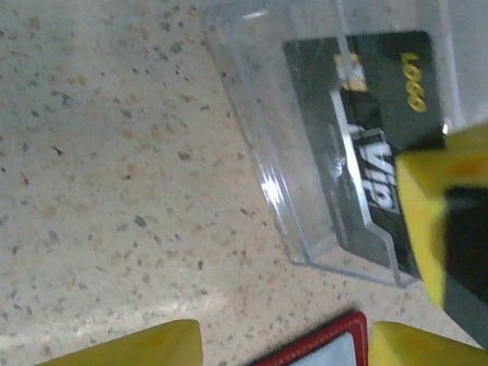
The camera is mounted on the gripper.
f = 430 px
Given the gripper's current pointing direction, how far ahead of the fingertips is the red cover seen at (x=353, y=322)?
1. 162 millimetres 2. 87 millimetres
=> 2. 87 millimetres
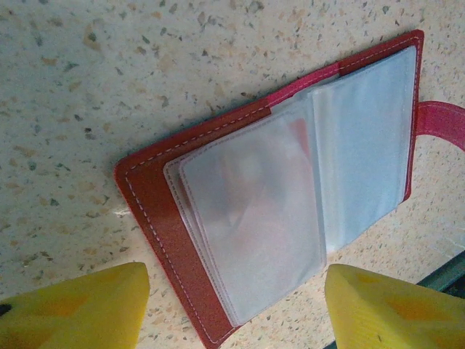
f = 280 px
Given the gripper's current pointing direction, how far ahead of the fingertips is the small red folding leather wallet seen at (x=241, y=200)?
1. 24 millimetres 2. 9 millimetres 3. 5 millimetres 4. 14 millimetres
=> 1. 24 millimetres
